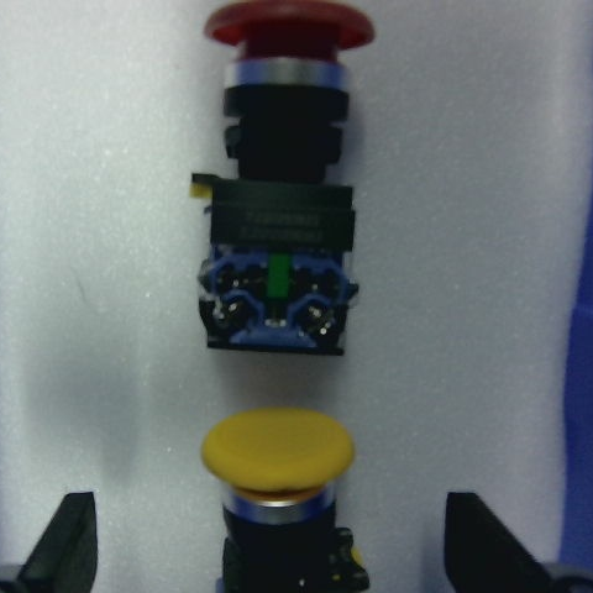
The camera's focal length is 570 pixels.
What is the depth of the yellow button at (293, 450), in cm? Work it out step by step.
Actual span ~ 3.9 cm
Opposite edges: (201, 450), (353, 450)
Span in the image = 353 - 201 = 152 px
Distance = focal length * actual span / span in the image = 570 * 3.9 / 152 = 14.6 cm
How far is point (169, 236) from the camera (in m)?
0.158
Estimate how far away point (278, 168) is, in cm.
12.8
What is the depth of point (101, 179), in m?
0.156
